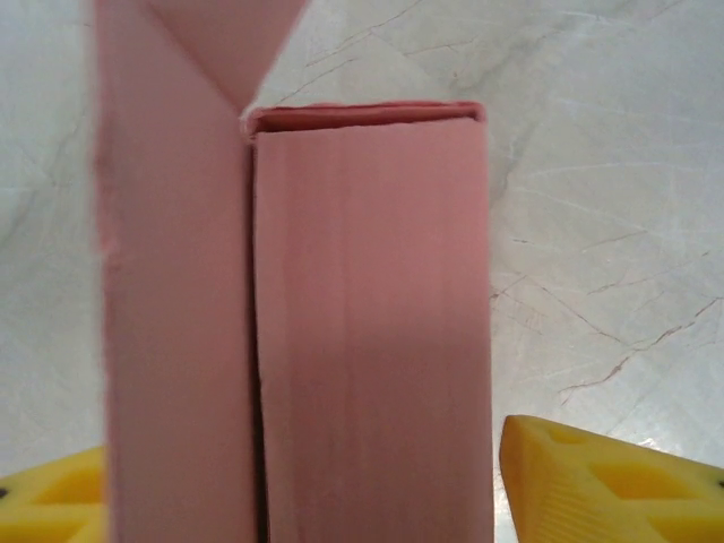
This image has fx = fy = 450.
Looking at this photo, is the spot at pixel [611, 49] or the spot at pixel [356, 483] farther from where the picture was taken? -> the spot at pixel [611, 49]
What's the 3D distance the spot at pixel [652, 282] to the spot at pixel [268, 92]? In cm, please. -> 16.9 centimetres
Estimate how far the spot at pixel [376, 68] lies from the spot at pixel [651, 507] in the physical scene. In cm, please. -> 16.7 centimetres
Need depth of the spot at pixel [268, 92] from the camera. In cm, please. -> 18.1 centimetres
i need the depth for the spot at pixel [376, 68]
In cm, please. -> 17.8 centimetres
what depth is the spot at pixel [651, 507] at
In cm, please. -> 5.8 centimetres
If I'm looking through this camera, how far away is the spot at pixel [470, 76]? In cm, please. -> 17.5 centimetres
How far is the spot at pixel [652, 282] from me, looking through this camera? In cm, please. -> 16.8 centimetres
